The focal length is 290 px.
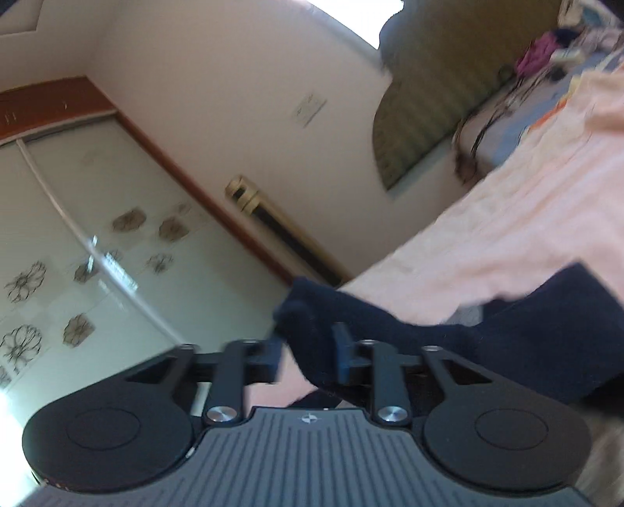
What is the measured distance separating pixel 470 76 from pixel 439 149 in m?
0.37

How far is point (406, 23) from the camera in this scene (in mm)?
844

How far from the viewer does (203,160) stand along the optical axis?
1.48 m

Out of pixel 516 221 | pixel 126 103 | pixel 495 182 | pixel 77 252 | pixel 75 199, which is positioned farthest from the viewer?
pixel 126 103

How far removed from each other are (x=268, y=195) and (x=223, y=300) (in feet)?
1.88

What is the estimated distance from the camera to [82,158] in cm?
114.7

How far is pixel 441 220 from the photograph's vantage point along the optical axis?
50.3 centimetres

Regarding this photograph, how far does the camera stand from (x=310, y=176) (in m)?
1.34

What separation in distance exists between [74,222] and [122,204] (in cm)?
28.7

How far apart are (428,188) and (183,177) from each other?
132.0 cm

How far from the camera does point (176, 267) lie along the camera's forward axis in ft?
4.01

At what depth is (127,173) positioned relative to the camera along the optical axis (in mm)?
1325

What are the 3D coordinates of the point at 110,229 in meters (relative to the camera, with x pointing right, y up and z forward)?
(-0.882, 0.143, 1.072)

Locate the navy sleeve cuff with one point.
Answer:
[312,323]

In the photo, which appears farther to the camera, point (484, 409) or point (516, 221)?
point (516, 221)

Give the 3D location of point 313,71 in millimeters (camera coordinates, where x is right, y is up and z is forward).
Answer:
(22, 857, 1108)

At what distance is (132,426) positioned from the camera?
1.80 inches

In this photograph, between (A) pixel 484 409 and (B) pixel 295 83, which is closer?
(A) pixel 484 409
